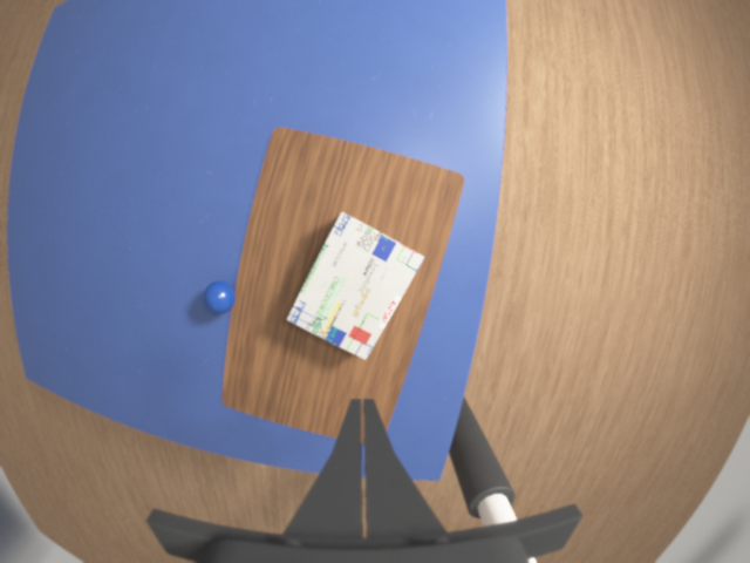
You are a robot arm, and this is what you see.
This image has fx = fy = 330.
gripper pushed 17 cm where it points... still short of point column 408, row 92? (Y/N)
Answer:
Y
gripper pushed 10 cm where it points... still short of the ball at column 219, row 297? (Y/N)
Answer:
Y
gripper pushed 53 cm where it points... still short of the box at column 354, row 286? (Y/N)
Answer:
N
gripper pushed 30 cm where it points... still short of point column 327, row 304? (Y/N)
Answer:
N
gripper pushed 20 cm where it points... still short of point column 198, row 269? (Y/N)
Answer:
Y
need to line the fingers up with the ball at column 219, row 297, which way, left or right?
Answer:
Left
